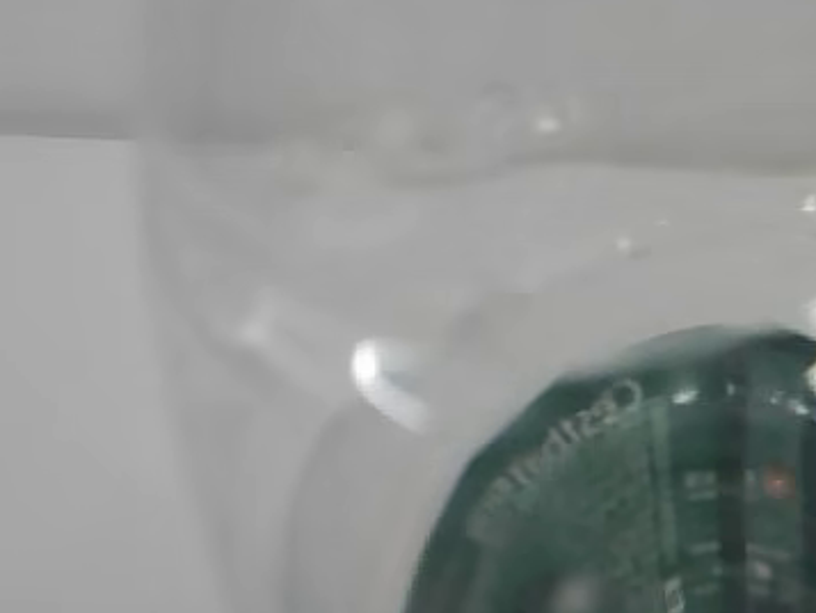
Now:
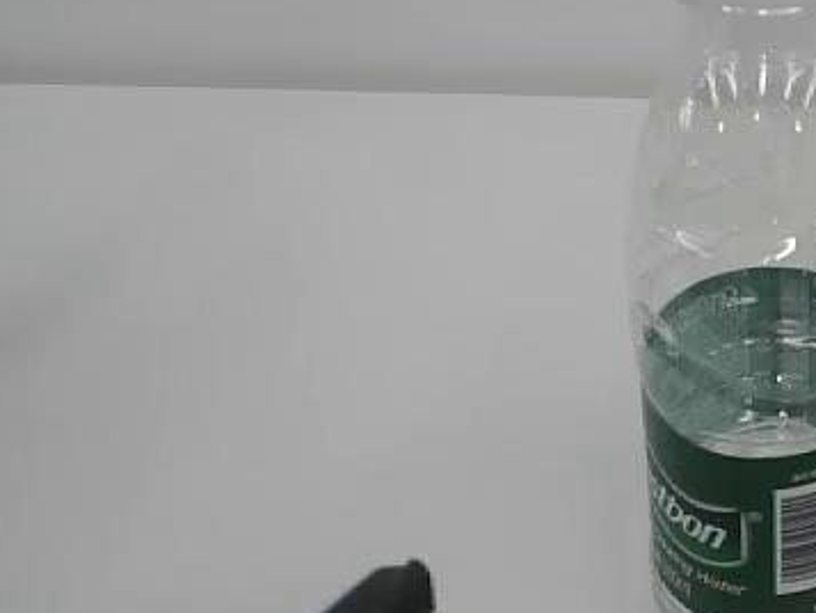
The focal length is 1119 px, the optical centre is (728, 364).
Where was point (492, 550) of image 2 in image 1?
out of view
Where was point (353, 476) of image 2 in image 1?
out of view
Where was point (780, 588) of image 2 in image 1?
out of view
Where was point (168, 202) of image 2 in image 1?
out of view
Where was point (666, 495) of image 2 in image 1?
out of view
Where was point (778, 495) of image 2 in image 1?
out of view
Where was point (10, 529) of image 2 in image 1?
out of view
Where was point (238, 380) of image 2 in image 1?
out of view
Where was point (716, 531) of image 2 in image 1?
out of view
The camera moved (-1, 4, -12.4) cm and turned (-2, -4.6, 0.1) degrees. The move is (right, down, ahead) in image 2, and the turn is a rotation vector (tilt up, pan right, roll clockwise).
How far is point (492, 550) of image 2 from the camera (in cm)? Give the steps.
In image 1: out of view, so can't triangulate
Estimated depth ≈ 29.2 cm
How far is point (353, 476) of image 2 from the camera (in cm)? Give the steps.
In image 1: out of view, so can't triangulate
Estimated depth ≈ 31.8 cm
